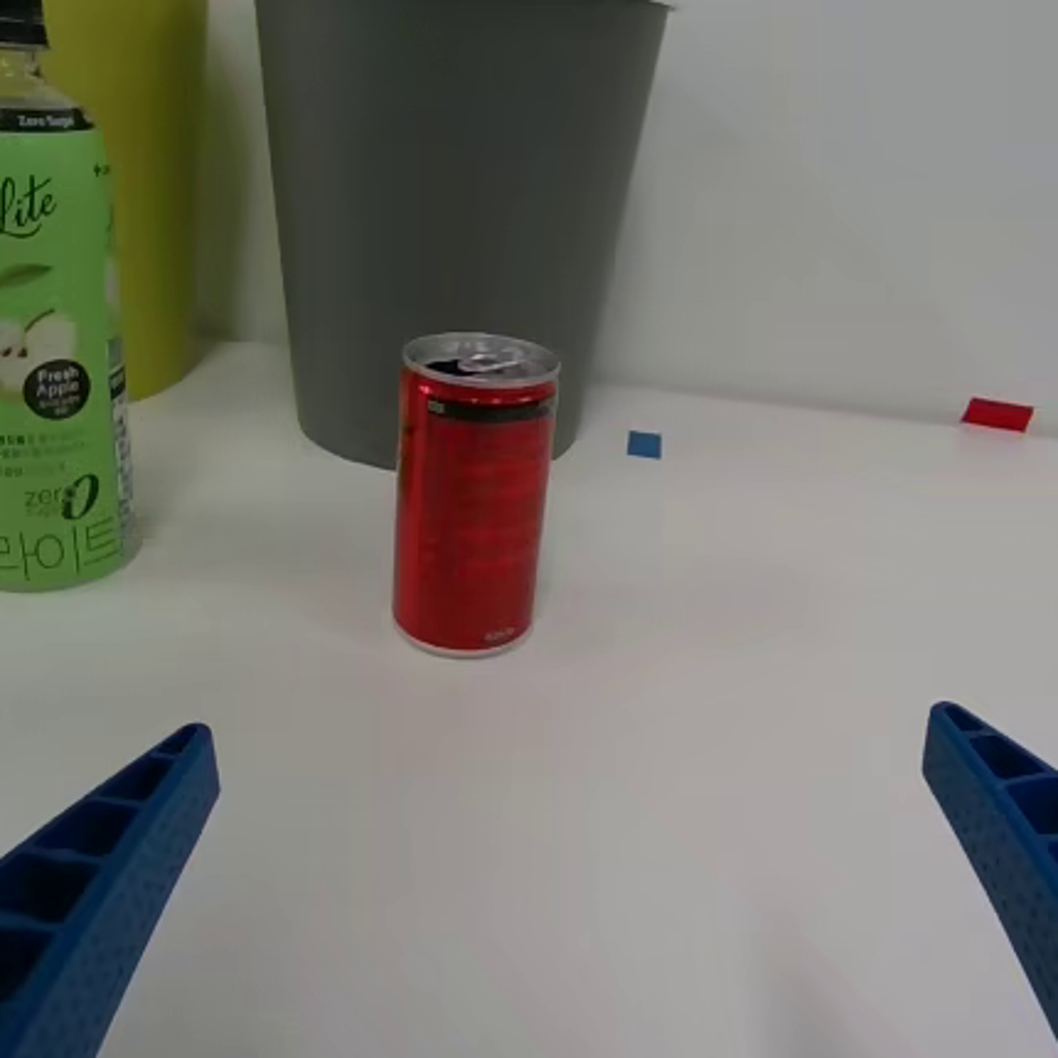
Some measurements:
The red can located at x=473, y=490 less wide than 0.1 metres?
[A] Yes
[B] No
A
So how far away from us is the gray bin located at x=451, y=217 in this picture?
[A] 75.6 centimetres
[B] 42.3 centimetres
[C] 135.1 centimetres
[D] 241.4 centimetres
B
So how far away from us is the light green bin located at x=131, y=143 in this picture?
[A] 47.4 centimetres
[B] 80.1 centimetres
A
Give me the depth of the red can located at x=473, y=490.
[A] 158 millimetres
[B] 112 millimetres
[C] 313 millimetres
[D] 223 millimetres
C
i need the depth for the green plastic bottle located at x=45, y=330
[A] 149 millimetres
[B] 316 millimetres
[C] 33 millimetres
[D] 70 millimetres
B
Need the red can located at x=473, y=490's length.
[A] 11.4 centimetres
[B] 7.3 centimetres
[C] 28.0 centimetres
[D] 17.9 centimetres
A
